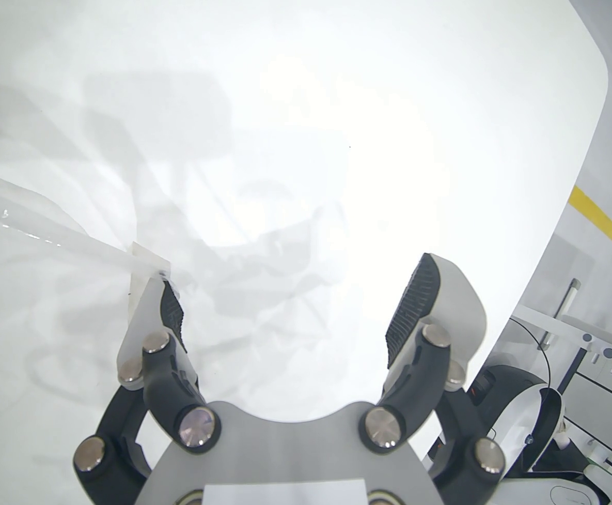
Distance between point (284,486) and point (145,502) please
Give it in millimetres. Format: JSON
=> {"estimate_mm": 32}
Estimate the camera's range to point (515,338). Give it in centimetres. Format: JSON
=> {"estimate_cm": 121.8}
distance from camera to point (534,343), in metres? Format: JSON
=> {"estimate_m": 1.289}
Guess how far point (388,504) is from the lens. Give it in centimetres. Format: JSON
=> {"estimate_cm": 5.7}
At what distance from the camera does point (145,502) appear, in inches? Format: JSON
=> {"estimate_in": 2.1}
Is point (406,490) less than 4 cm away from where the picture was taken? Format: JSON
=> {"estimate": false}
